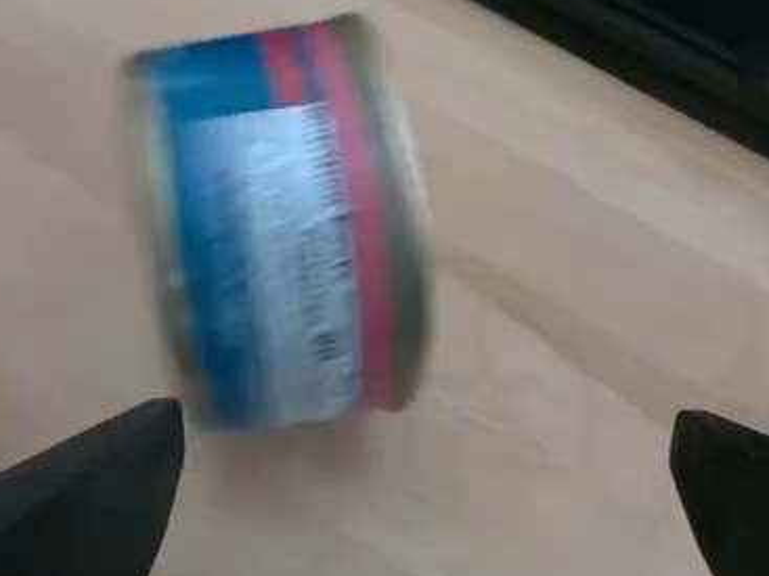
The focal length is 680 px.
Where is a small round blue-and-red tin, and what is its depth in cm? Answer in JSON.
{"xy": [281, 227], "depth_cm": 10.8}
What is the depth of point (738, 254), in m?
0.231
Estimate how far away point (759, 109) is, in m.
0.253
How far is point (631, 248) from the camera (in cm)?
22.4
